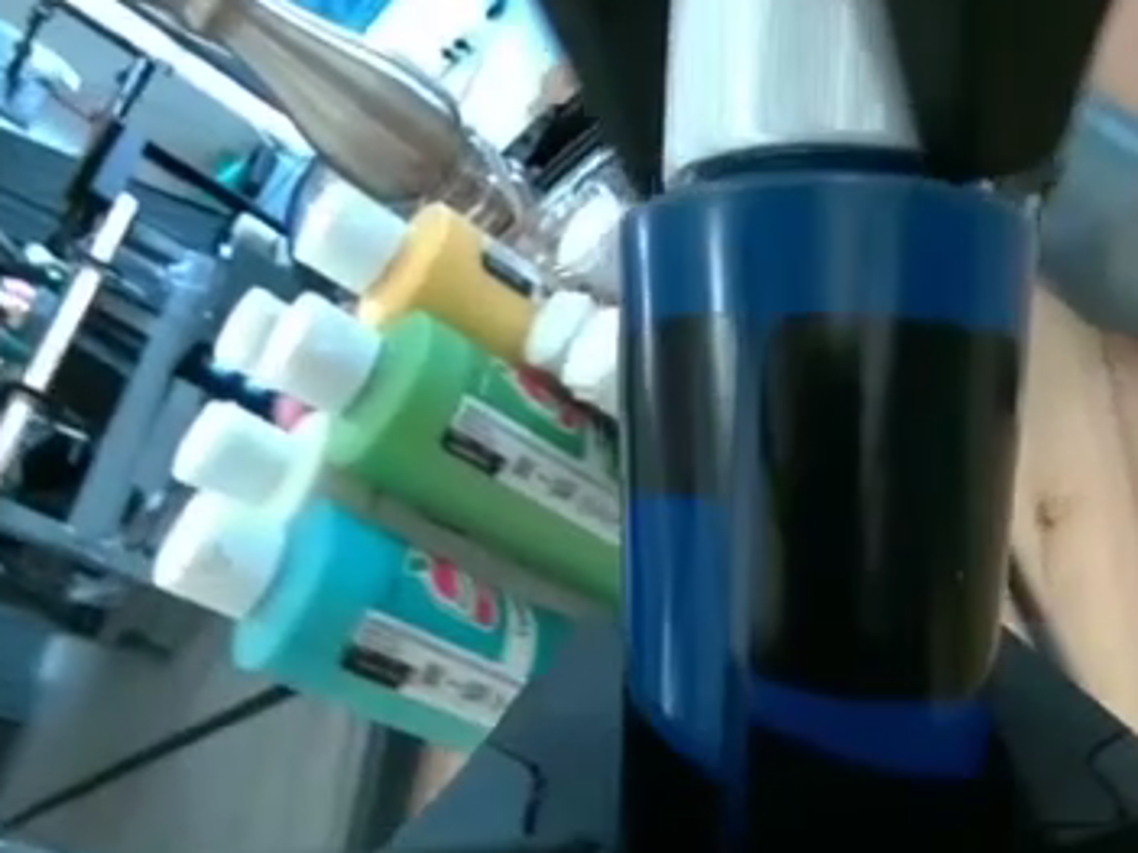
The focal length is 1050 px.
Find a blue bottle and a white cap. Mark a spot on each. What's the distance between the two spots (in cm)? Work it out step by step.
Blue bottle: at (374, 627), depth ≈ 27.1 cm
White cap: at (786, 76), depth ≈ 7.2 cm
Gap in the image plane ≈ 10.4 cm
Depth gap = 27.1 − 7.2 = 19.9 cm
Distance = √(gap in the image plane² + depth gap²) = √(10.4² + 19.9²) = 22.5 cm
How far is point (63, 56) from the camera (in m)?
4.135
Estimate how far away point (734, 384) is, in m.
0.073
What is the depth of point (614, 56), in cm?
10.2
